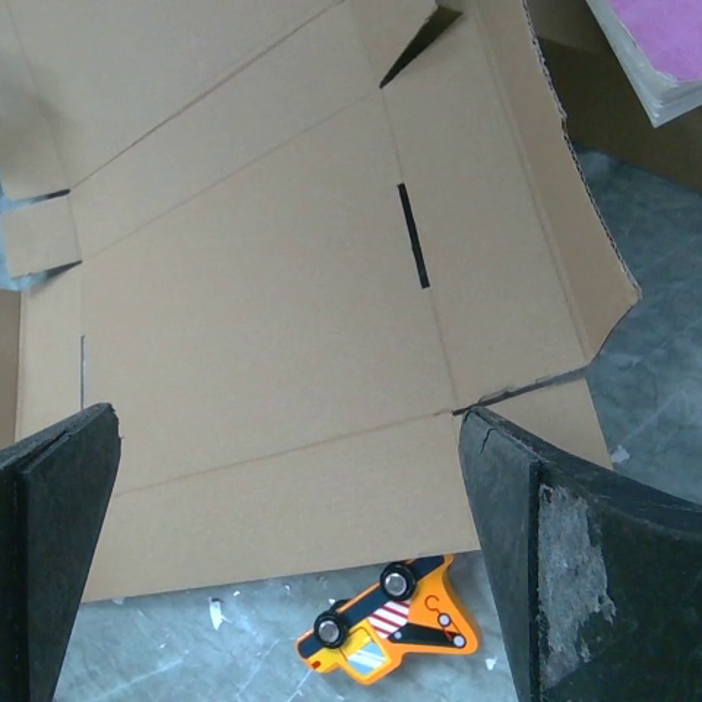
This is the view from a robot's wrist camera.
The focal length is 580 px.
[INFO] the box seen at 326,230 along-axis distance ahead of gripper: 16.6 centimeters
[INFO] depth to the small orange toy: 25.3 centimeters
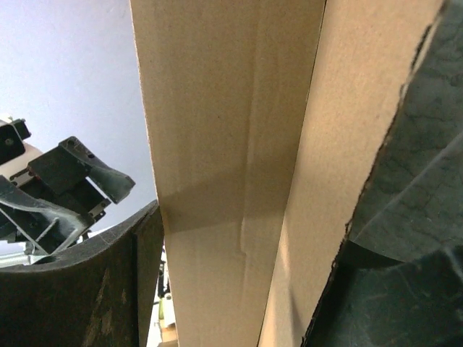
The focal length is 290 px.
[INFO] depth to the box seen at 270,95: 9.8 centimeters
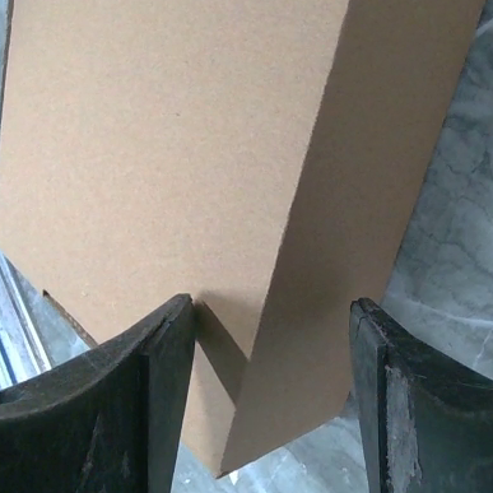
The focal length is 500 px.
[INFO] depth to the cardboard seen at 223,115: 13.4 centimeters
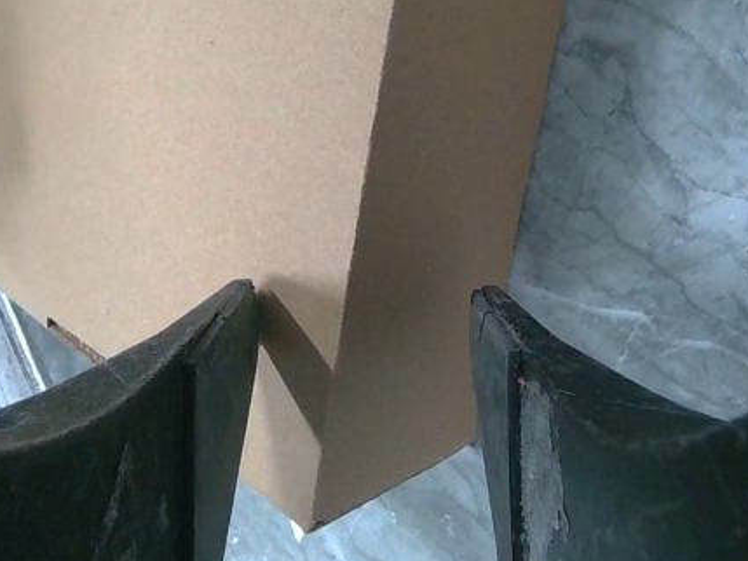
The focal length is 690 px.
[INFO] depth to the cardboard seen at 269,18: 14.0 centimeters
